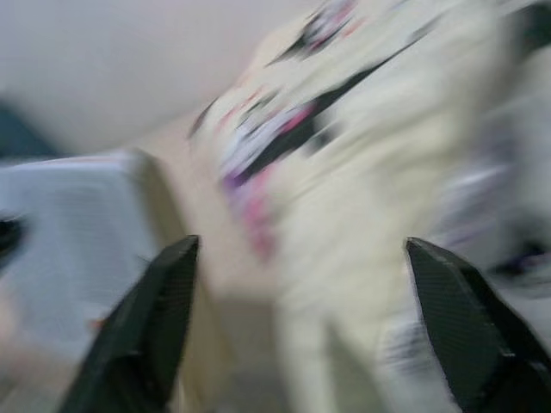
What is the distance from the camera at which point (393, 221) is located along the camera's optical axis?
0.502 ft

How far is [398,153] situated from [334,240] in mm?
53

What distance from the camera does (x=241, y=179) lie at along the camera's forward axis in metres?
0.340

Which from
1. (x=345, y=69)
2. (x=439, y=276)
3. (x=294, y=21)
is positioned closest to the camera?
(x=439, y=276)

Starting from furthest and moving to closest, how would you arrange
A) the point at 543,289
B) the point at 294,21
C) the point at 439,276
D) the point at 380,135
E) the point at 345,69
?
the point at 294,21
the point at 345,69
the point at 380,135
the point at 543,289
the point at 439,276

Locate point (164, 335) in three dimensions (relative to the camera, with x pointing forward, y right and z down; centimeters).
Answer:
(7.6, -2.4, 2.9)

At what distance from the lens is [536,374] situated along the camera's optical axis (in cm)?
6.4

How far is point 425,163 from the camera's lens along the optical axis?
0.162 m

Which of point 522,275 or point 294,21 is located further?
point 294,21

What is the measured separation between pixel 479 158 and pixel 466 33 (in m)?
0.130

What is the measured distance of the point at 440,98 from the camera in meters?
0.180

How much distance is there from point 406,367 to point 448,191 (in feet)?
0.249

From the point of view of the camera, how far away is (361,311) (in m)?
0.142

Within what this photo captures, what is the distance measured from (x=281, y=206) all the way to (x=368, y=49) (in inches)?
10.07

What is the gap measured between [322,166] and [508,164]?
0.297 ft

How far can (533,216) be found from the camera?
5.80 inches

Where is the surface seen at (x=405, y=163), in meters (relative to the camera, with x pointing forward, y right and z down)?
(0.165, 0.062, -0.019)

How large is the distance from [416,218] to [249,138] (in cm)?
28.6

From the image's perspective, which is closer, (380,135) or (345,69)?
(380,135)

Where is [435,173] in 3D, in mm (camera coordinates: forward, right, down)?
(159, 73, -13)

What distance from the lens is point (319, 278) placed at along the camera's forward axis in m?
0.164

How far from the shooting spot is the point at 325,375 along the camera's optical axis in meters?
0.143

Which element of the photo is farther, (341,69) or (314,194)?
(341,69)
